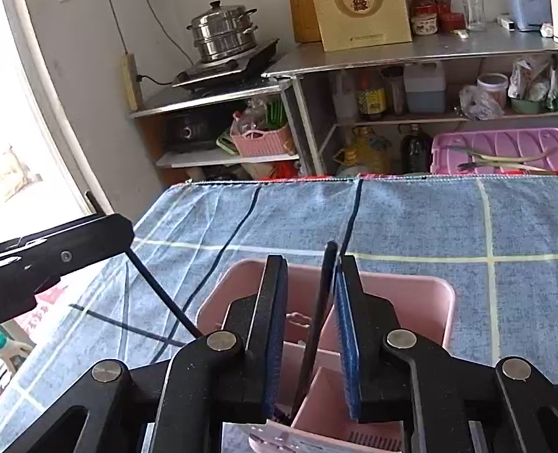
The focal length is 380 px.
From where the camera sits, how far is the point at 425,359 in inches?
2.87

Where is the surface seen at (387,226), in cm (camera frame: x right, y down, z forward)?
(13.2, 0.2, 44.5)

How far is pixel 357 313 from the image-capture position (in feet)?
0.306

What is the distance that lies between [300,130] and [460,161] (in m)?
0.561

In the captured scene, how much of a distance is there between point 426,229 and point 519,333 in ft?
0.585

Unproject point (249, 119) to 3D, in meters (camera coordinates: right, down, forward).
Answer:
(-0.112, -0.387, 1.333)

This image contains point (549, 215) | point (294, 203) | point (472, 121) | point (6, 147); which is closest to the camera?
point (549, 215)

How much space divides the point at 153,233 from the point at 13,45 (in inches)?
42.76

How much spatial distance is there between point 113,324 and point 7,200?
392.6 cm

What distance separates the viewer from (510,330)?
0.936 feet

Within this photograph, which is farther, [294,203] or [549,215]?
[294,203]

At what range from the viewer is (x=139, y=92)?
4.689ft

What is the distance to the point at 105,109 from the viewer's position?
132.7 centimetres

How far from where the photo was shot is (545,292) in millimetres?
298

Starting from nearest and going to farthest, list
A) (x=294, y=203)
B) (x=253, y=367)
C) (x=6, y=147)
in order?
(x=253, y=367) < (x=294, y=203) < (x=6, y=147)

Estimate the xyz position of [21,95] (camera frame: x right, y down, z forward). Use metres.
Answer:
(-1.025, -0.465, 1.153)

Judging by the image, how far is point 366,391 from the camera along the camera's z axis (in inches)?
2.80

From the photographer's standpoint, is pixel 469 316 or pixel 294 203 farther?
pixel 294 203

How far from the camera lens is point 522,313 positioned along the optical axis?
29.2 centimetres

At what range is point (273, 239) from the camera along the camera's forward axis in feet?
1.604

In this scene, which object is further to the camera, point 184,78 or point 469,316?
point 184,78

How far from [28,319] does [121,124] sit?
1095 millimetres

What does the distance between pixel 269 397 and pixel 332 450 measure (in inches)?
6.02
